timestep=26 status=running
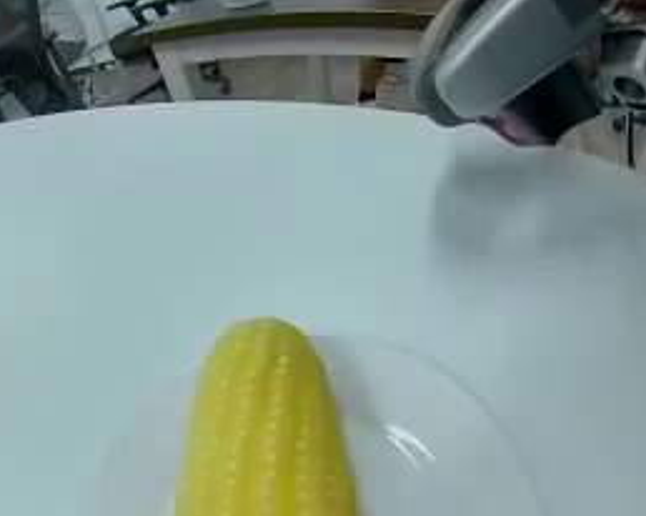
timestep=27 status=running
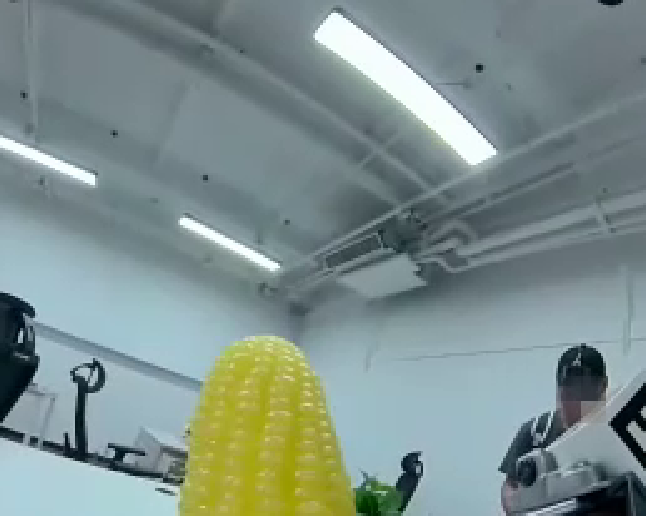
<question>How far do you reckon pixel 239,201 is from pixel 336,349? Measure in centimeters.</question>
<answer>Going straight from pixel 239,201 to pixel 336,349 covers 215.6 cm.</answer>
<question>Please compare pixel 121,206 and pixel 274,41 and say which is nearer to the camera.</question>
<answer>The nearer to the camera, of pixel 121,206 and pixel 274,41, is pixel 274,41.</answer>
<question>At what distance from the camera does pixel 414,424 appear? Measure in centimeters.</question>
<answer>Pixel 414,424 sits 316.0 cm from the camera.</answer>
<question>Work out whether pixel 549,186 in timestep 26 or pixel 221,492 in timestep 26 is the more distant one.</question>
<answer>Looking at pixel 549,186 in timestep 26 and pixel 221,492 in timestep 26, the one further back is pixel 549,186 in timestep 26.</answer>
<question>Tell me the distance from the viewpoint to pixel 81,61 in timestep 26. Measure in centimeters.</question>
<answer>The camera is separated from pixel 81,61 in timestep 26 by 228.9 cm.</answer>
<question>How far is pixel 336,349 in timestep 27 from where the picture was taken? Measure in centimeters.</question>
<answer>In camera coordinates, pixel 336,349 in timestep 27 has a depth of 467.2 cm.</answer>
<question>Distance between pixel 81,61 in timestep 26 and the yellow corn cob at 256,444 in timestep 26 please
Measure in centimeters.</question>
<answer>The distance of pixel 81,61 in timestep 26 from the yellow corn cob at 256,444 in timestep 26 is about 308.3 cm.</answer>
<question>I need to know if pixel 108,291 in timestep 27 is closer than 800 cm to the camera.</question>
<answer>yes</answer>
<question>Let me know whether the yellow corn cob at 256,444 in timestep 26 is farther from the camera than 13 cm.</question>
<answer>no</answer>
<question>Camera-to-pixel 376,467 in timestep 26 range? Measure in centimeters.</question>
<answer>Pixel 376,467 in timestep 26 has a depth from the camera of 11.3 cm.</answer>
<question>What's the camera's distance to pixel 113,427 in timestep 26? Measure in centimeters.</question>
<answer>The distance between the camera and pixel 113,427 in timestep 26 comes out to 13.3 cm.</answer>
